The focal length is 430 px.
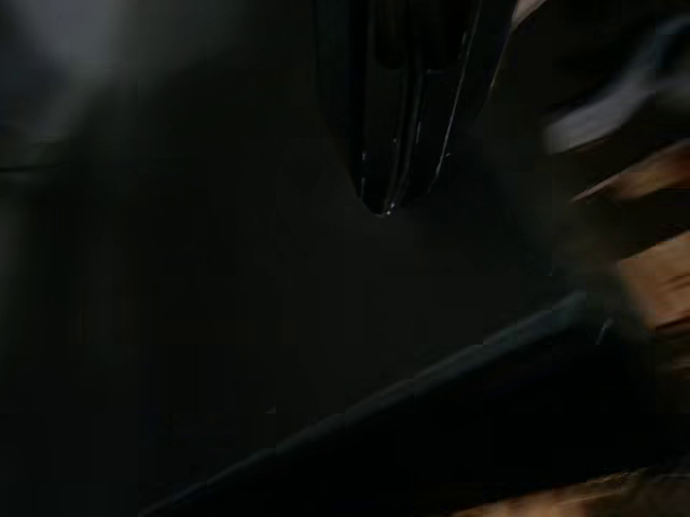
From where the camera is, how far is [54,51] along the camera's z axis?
30.50 inches

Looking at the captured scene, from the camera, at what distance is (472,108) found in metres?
0.074

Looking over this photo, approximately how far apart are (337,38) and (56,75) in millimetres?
957

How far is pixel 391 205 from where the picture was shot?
0.103m

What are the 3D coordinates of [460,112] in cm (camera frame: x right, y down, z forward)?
(2.0, -2.7, 7.4)

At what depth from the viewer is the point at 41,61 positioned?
2.538 feet

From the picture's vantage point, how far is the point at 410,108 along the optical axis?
72 mm

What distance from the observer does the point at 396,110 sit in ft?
0.237

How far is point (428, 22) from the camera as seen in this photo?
0.061m

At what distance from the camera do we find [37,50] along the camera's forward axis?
764mm

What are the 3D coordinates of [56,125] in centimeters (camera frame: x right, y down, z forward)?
(-54.8, -26.9, 80.3)

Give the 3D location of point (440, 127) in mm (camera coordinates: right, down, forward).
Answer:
(17, -25, 77)

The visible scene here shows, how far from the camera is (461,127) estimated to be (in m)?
0.077
